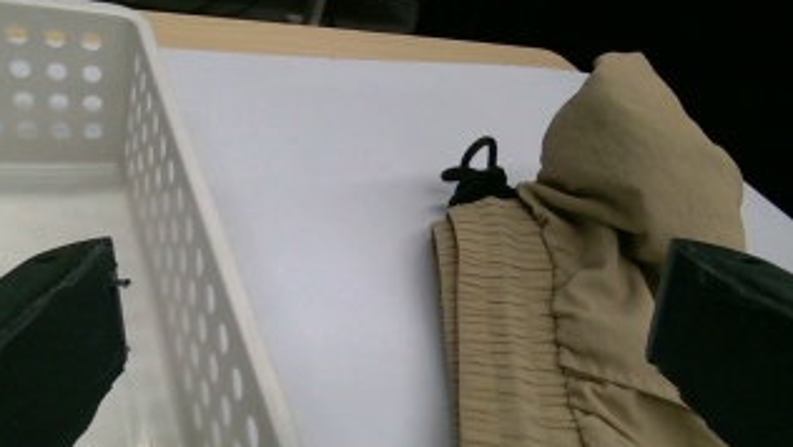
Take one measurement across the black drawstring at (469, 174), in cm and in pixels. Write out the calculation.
True span: about 3.3 cm
Edges: (448, 181), (501, 165)
Span in the image = sqrt((501 - 448)^2 + (181 - 165)^2) = 55 px
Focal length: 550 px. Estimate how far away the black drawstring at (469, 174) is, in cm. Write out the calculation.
Depth = focal length * true span / span in the image = 550 * 3.3 / 55 = 33.0 cm
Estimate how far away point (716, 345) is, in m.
0.079
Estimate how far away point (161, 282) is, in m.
0.226
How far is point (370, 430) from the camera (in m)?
0.226
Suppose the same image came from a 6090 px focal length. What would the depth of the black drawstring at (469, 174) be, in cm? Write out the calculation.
Depth = focal length * true span / span in the image = 6090 * 3.3 / 55 = 365.4 cm
